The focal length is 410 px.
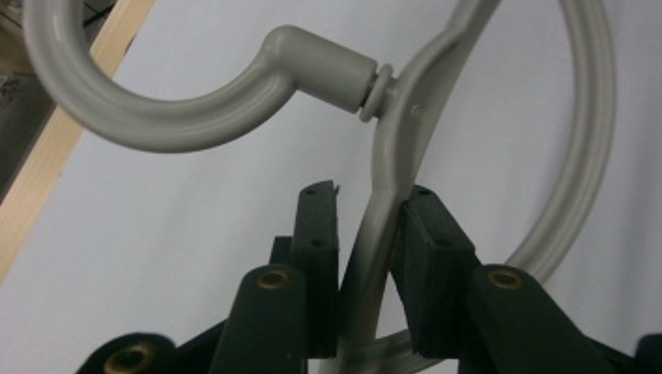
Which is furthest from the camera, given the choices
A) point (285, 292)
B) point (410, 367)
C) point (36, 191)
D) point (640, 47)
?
point (36, 191)

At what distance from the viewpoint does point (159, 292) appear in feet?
0.862

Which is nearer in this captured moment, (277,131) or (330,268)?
(330,268)

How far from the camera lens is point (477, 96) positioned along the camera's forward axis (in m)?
0.236

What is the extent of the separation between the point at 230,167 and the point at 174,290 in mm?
89

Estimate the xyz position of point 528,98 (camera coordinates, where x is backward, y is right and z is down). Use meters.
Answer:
(-0.225, 0.110, -0.050)

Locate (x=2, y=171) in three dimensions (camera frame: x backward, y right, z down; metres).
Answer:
(-1.452, -1.185, -0.057)

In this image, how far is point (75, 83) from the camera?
8.5cm

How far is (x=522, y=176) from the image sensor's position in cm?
21.1

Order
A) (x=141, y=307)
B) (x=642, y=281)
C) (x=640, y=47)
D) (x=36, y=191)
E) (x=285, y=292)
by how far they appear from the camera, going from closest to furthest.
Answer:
(x=285, y=292), (x=642, y=281), (x=640, y=47), (x=141, y=307), (x=36, y=191)

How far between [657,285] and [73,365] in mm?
333

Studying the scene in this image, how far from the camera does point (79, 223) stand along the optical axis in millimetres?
312

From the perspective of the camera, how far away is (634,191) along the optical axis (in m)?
0.190

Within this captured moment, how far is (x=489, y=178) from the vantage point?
0.217m

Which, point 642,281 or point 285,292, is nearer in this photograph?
point 285,292

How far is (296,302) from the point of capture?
64 mm

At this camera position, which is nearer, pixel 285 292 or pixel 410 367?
pixel 285 292

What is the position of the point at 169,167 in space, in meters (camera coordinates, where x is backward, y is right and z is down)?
(-0.301, -0.120, -0.015)

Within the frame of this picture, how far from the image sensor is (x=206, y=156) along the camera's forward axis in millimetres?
292

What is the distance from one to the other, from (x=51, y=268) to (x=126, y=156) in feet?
0.331

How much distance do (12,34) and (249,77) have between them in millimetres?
1593

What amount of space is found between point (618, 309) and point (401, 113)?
0.160m

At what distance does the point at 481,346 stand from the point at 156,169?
0.943 feet
